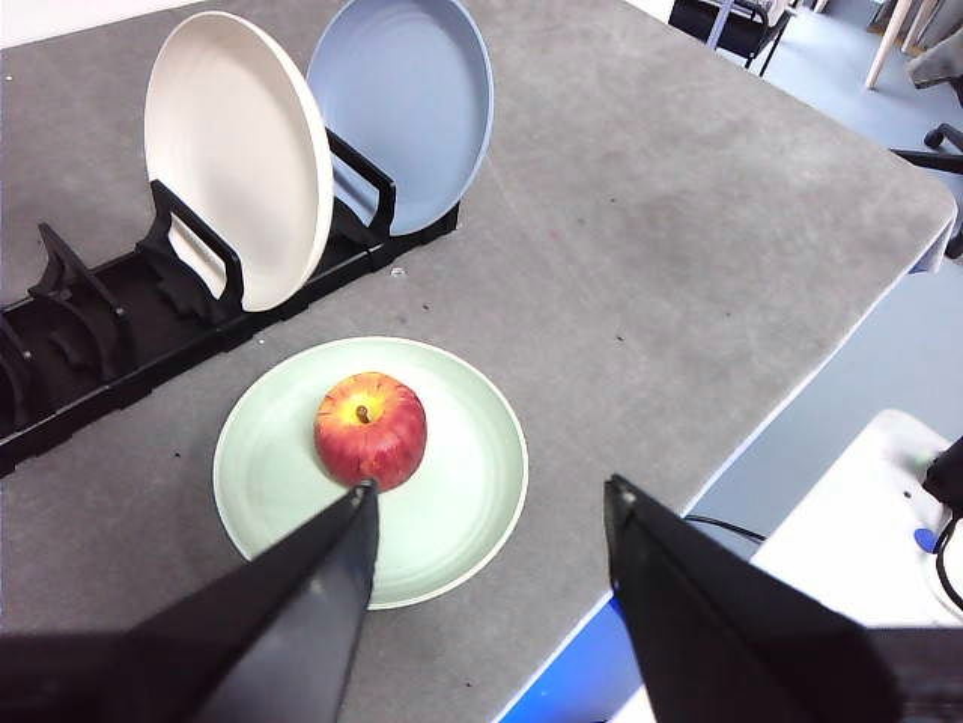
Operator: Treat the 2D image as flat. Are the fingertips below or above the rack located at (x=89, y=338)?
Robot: In the 2D image, the fingertips are below the rack located at (x=89, y=338).
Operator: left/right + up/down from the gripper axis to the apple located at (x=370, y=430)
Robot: The alignment correction needed for the apple located at (x=370, y=430) in the gripper's own frame is 2.9 in to the left and 4.5 in down.
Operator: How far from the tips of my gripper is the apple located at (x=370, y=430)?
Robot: Looks like 11.7 in.
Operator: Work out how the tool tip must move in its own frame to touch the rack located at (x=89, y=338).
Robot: Using the gripper's own axes, the move from the fingertips to the rack located at (x=89, y=338) is 11.0 in to the left, 3.1 in down and 13.3 in forward.
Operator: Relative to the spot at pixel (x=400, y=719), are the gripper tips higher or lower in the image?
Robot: The gripper tips are higher in the image.
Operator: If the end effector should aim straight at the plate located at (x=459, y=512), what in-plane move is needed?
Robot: 0.9 in to the left and 7.1 in down, roughly.
